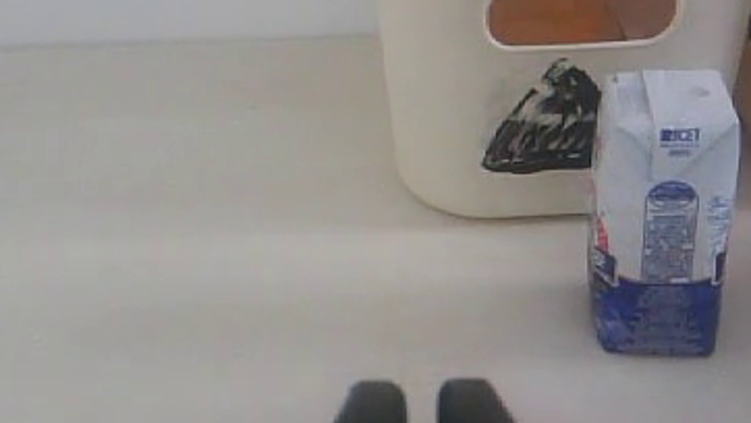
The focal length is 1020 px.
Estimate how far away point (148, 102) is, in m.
0.616
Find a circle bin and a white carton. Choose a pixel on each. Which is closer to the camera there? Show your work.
Circle bin: at (492, 108), depth ≈ 44.5 cm
White carton: at (666, 133), depth ≈ 34.6 cm
Depths: 34.6 < 44.5
Closer: white carton
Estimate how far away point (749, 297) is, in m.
0.431
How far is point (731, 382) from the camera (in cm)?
38.8
